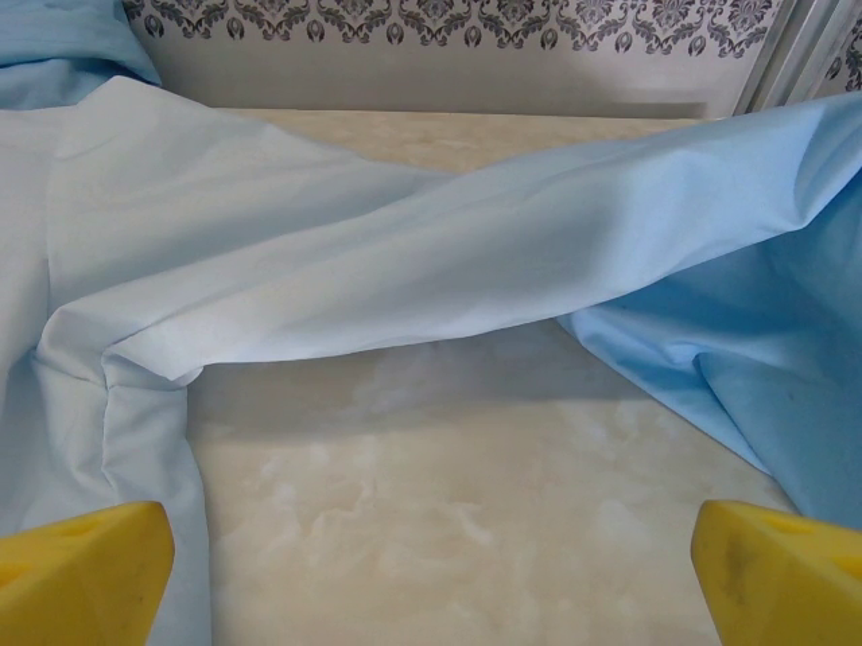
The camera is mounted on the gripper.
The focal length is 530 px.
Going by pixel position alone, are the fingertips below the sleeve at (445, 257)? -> Yes.
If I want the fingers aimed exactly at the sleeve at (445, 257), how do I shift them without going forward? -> Roughly 0.2 in right and 0.9 in up.
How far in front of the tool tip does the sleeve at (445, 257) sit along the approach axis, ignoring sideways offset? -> Approximately 3.3 in.
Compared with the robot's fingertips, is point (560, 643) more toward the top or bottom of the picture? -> Point (560, 643) is closer to the bottom edge than the robot's fingertips.
